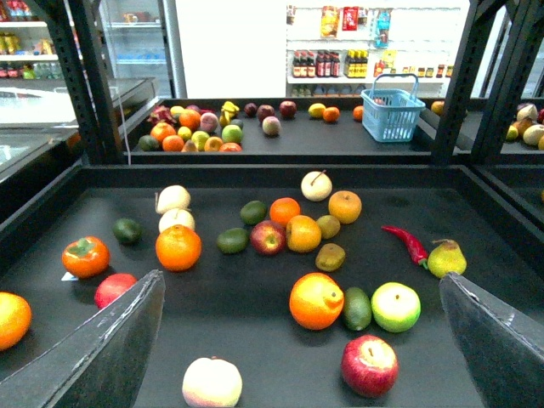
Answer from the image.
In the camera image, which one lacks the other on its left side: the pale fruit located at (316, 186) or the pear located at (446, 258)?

the pale fruit

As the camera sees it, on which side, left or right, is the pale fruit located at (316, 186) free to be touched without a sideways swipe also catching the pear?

left

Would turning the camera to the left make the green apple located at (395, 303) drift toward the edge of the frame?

yes

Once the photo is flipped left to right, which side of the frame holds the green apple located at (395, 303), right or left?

left

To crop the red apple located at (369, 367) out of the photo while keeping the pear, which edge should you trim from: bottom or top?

bottom

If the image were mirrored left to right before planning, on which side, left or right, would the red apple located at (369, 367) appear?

left

